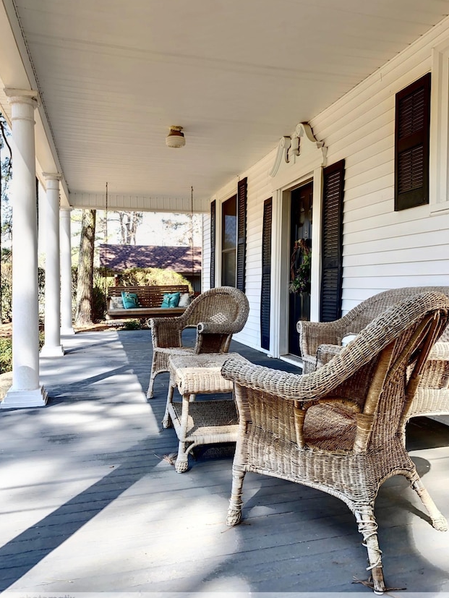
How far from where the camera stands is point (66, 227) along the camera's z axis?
291 inches

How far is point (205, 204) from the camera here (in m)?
8.44

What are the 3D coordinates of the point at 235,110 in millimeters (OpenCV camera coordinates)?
(102, -1781, 3985)

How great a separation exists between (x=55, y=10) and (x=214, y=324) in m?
2.18

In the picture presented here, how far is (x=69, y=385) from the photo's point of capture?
3.75m

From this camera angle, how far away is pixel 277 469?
4.92 feet

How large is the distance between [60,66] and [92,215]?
7.18 m

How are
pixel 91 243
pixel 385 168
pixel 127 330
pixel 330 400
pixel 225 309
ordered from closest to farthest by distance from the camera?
pixel 330 400
pixel 385 168
pixel 225 309
pixel 127 330
pixel 91 243

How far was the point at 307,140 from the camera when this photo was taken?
13.9 ft

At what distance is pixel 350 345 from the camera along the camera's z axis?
1.28m

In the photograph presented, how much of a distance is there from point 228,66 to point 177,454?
8.92 ft

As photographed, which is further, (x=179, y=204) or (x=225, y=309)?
(x=179, y=204)

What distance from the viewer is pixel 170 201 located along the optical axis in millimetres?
8244

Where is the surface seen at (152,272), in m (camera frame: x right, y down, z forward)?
(-2.13, -0.77, 12.46)

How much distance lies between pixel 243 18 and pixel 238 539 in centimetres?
274

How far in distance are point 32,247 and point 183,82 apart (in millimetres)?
1773

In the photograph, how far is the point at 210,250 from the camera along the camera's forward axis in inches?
339

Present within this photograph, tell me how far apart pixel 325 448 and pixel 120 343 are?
5287 millimetres

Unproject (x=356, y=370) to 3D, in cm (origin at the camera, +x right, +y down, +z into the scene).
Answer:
(40, 22, 127)

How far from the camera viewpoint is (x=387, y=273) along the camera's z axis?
316 centimetres

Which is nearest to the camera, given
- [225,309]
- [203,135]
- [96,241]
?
[225,309]

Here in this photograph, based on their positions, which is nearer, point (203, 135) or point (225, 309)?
point (225, 309)

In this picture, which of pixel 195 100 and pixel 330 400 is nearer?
pixel 330 400
